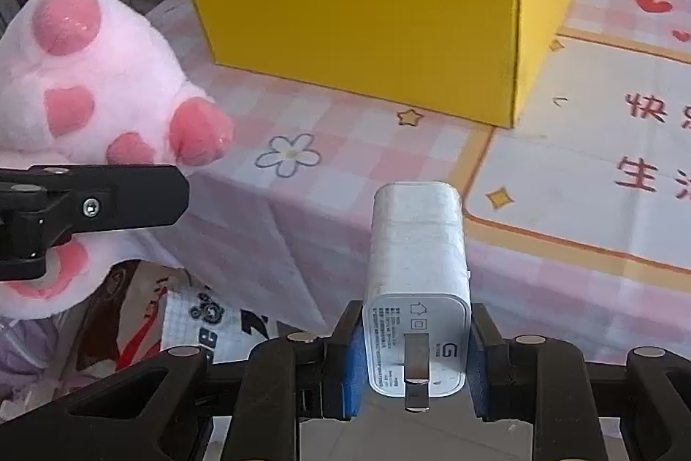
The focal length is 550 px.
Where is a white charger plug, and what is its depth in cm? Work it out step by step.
Pixel: (418, 278)
Edge pixels: (365, 296), (469, 296)
Size in pixels = 469 - 365 = 104 px
Real size ≈ 2.2 cm
Depth = focal length * real size / size in pixels = 550 * 2.2 / 104 = 11.6 cm
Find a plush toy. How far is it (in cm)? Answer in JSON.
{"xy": [82, 83], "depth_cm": 13.0}
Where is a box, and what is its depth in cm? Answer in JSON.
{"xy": [443, 14], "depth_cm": 27.7}
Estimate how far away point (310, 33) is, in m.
0.326
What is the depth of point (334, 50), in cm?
32.8
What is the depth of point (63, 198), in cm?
10.8
